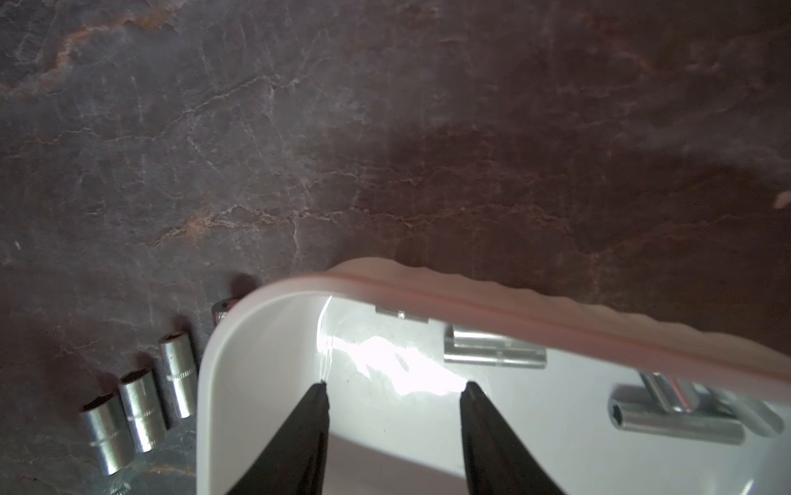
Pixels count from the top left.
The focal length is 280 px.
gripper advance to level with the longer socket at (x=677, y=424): 13 mm.
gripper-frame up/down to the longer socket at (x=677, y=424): Down by 32 mm.
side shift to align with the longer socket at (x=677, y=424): Right by 124 mm.
